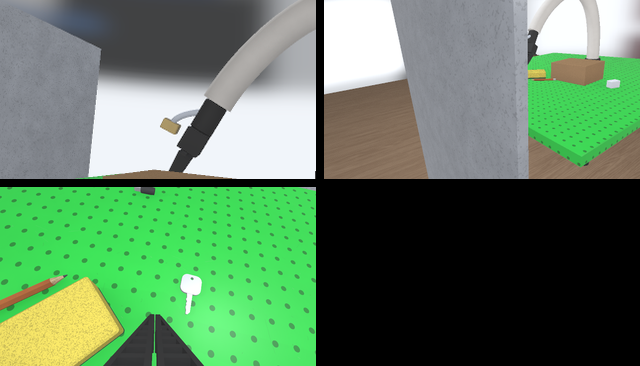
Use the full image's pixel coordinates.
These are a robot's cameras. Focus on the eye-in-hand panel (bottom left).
Comparing the plug at (x=145, y=190) with the sponge at (x=60, y=328), the object at greater depth is the plug.
The range offset of the spot at (x=228, y=191) beyond the spot at (x=270, y=329) is 105 millimetres.
Seen from the camera, the key at (x=190, y=288) lies at a depth of 162 millimetres.
A straight line from the key at (x=190, y=288) to the plug at (x=145, y=190) would be 189 millimetres long.
In this image, the depth of the spot at (x=270, y=231) is roughly 222 millimetres.
